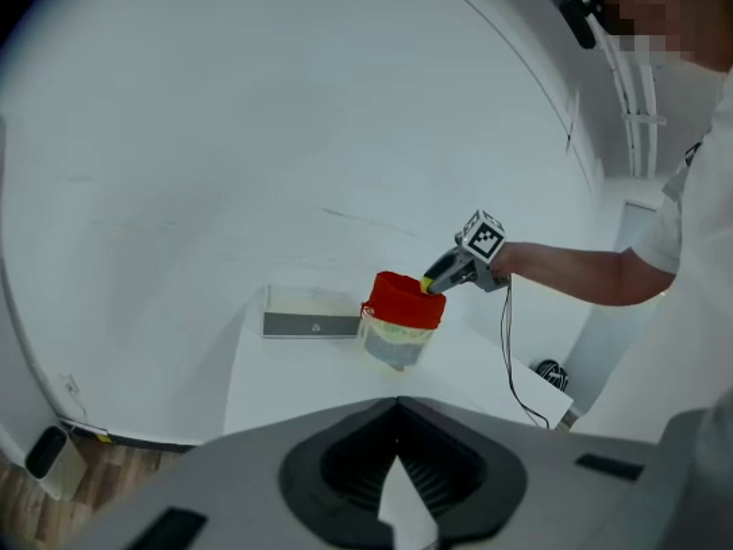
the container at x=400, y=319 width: 167 millimeters
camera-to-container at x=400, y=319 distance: 419 millimeters
